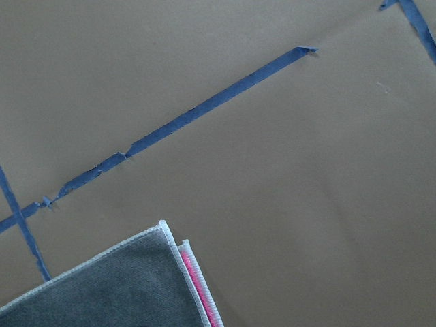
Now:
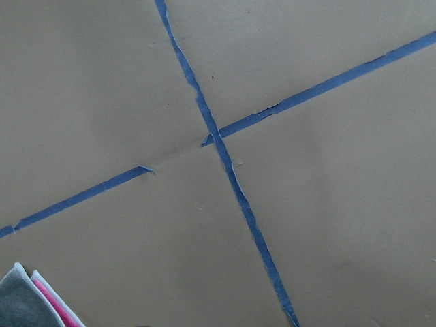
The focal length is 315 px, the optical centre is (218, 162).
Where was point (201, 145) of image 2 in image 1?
[380, 8]
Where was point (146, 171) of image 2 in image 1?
[305, 53]
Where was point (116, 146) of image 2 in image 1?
[260, 28]
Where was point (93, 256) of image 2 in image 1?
[237, 177]
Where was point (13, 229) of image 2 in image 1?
[125, 156]
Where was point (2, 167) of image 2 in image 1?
[105, 80]
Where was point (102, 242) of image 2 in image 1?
[248, 156]
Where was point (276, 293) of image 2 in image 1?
out of view
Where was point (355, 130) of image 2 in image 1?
out of view
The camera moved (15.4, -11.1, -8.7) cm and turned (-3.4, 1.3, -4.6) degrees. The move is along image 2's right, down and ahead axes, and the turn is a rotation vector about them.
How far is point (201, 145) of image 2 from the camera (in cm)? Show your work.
Same point in image 1: (380, 8)
Lens distortion: small
Without the rotation = (380, 8) rotated by (3.4, -1.3, 4.6) degrees = (389, 0)
Shift in x = 389 − 201 = 188 px
Pixels from centre = 389 − 218 = 171 px
Depth = (focal length × move right − pixels from centre × move ahead) / shift = (315 × 15.4 − 171 × (-8.7)) / 188 = (4851 − (-1487.7)) / 188 = 6338.7 / 188 = 33.7 cm
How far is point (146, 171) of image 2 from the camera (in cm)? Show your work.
Same point in image 1: (305, 53)
Lens distortion: small
Without the rotation = (305, 53) rotated by (3.4, -1.3, 4.6) degrees = (309, 40)
Shift in x = 309 − 146 = 163 px
Pixels from centre = 309 − 218 = 91 px
Depth = (focal length × move right − pixels from centre × move ahead) / shift = (315 × 15.4 − 91 × (-8.7)) / 163 = (4851 − (-791.7)) / 163 = 5642.7 / 163 = 34.6 cm
